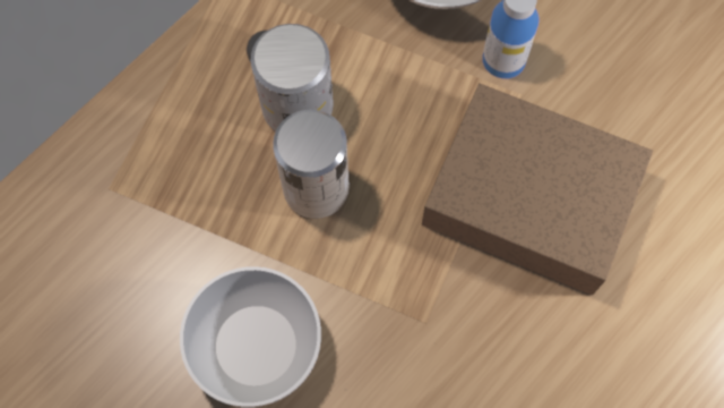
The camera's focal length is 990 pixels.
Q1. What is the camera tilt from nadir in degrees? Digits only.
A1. 19

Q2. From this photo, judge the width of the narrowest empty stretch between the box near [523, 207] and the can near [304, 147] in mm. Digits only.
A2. 79

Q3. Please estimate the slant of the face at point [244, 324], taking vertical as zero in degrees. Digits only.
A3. 90

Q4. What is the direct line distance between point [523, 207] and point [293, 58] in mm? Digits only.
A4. 257

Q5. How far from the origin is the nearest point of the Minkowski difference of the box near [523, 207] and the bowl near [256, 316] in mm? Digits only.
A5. 137

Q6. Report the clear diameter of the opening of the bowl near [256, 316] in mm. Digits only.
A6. 122

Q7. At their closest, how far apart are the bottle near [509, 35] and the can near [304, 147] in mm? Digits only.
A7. 188

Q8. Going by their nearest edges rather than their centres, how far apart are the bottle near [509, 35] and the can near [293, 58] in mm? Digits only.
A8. 164

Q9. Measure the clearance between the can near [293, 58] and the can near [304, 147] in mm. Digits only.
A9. 23

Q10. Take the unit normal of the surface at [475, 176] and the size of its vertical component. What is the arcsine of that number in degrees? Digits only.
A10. 90

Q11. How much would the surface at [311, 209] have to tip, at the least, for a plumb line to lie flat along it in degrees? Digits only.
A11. 0

